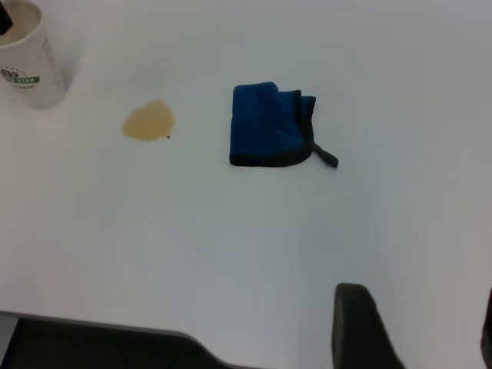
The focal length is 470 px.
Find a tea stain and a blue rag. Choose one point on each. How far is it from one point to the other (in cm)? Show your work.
Tea stain: at (150, 121), depth ≈ 61.4 cm
Blue rag: at (269, 125), depth ≈ 59.0 cm
Gap in the image plane ≈ 15.5 cm
Depth gap = 61.4 − 59.0 = 2.4 cm
Straight-line distance = √(gap in the image plane² + depth gap²) = √(15.5² + 2.4²) = 15.7 cm
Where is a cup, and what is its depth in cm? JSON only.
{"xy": [30, 68], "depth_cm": 56.5}
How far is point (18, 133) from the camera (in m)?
0.608
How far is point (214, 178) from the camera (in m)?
0.564
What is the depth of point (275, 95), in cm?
61.5
